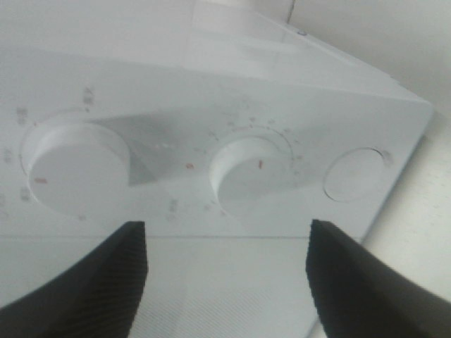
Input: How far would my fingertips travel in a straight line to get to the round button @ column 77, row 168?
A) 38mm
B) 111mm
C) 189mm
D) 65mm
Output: D
